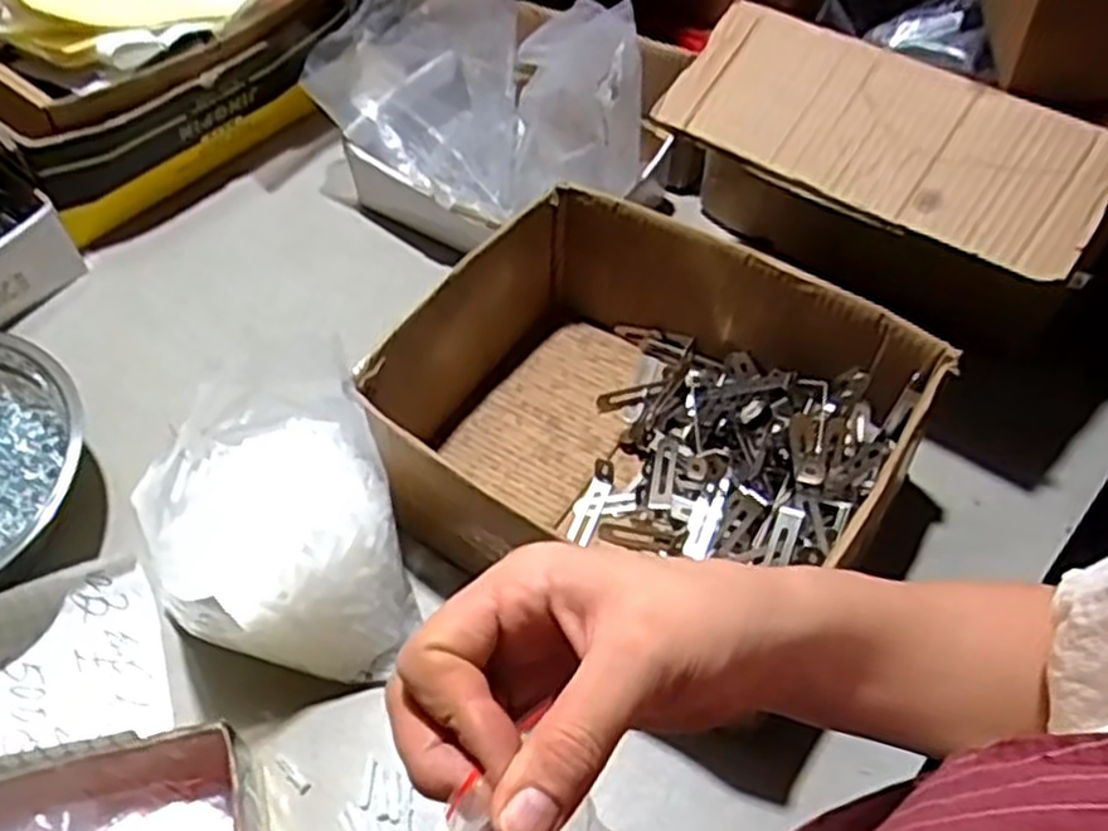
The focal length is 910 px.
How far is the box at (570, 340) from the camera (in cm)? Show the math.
Opposite edges: (354, 374), (954, 374)
Actual span ≈ 41.2 cm
Apparent span = 954 - 354 = 600 px
Depth = focal length × actual span / apparent span = 910 × 41.2 / 600 = 62.5 cm
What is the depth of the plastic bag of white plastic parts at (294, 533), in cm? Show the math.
Opposite edges: (300, 338), (302, 674)
Actual span ≈ 21.8 cm
Apparent span = √((302 - 300)² + (674 - 338)²) = 336 px
Depth = focal length × actual span / apparent span = 910 × 21.8 / 336 = 59.0 cm
